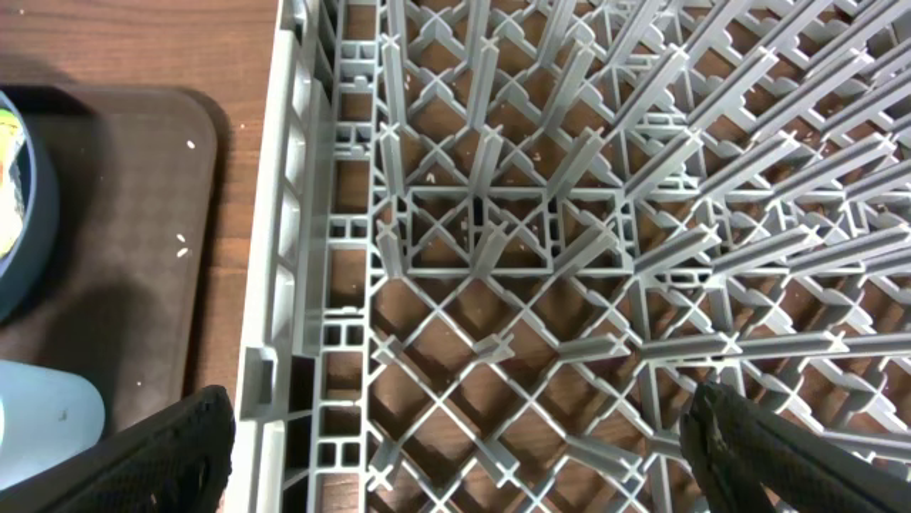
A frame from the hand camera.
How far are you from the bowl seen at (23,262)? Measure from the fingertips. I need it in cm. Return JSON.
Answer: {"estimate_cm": 28.5}
